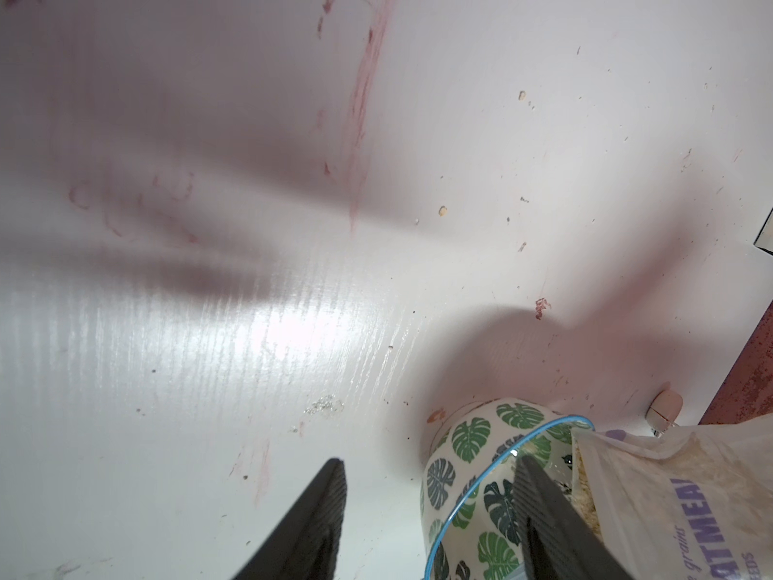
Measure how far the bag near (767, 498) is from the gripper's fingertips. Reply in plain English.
About 6.9 inches straight-line.

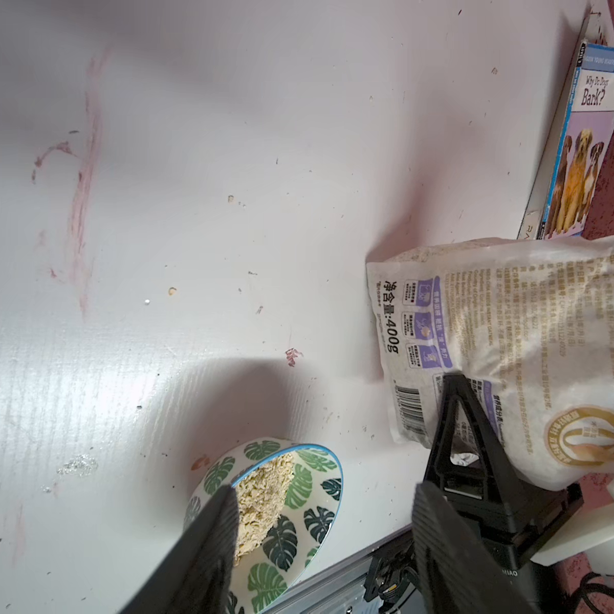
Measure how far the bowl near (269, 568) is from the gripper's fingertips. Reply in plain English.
About 8.2 inches straight-line.

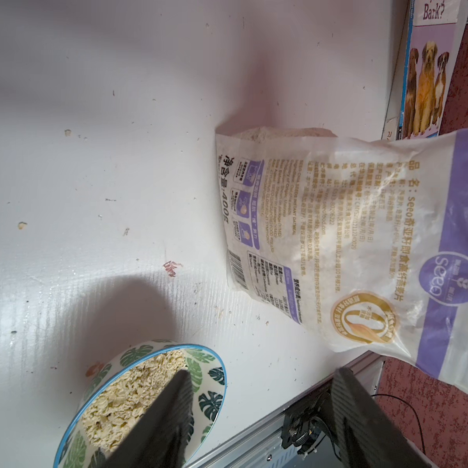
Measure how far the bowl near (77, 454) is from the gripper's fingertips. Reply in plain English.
About 6.8 inches straight-line.

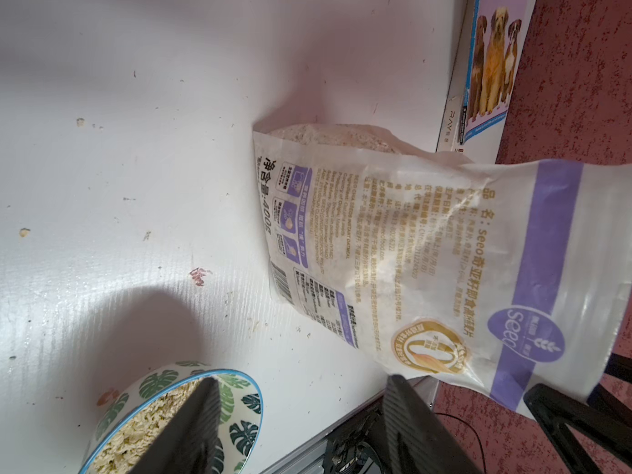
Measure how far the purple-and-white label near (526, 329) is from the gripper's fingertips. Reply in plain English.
About 4.5 inches straight-line.

